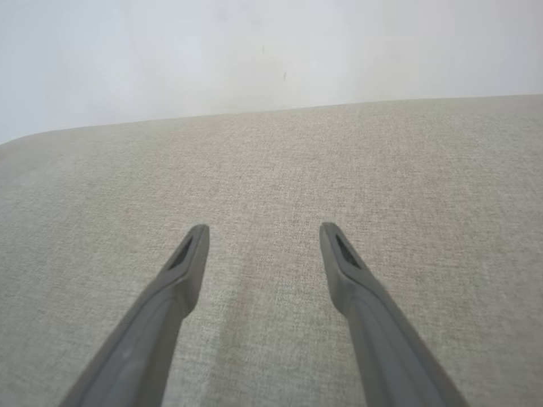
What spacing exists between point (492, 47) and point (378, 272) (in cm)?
48.1

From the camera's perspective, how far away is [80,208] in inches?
8.63

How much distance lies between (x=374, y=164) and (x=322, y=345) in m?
0.135

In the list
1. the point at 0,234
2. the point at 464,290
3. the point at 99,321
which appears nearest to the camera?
the point at 464,290

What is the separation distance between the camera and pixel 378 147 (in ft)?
0.719

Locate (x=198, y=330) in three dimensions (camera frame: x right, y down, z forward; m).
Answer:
(-0.034, 0.059, 0.124)

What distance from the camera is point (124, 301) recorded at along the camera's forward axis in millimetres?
143

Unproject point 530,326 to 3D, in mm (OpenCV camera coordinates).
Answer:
(102, 48, 101)

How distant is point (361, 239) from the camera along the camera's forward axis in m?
0.147

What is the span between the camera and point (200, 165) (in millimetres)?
244

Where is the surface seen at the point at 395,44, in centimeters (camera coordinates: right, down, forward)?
(19.5, -25.1, 44.6)

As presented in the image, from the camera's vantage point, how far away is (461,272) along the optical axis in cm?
12.2

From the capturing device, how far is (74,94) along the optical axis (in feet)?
2.102

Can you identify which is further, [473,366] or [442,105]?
[442,105]

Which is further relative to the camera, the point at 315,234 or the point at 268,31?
the point at 268,31

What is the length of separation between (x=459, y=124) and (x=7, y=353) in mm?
345

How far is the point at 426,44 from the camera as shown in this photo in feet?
1.429

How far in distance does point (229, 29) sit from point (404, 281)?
51.3 centimetres

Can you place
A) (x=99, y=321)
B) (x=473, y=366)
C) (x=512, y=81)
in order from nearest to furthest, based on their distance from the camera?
(x=473, y=366)
(x=99, y=321)
(x=512, y=81)

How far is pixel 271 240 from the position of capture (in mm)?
158

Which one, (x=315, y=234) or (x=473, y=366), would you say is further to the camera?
(x=315, y=234)

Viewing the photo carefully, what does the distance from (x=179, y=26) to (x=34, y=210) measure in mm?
424

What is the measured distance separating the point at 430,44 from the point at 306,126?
310mm
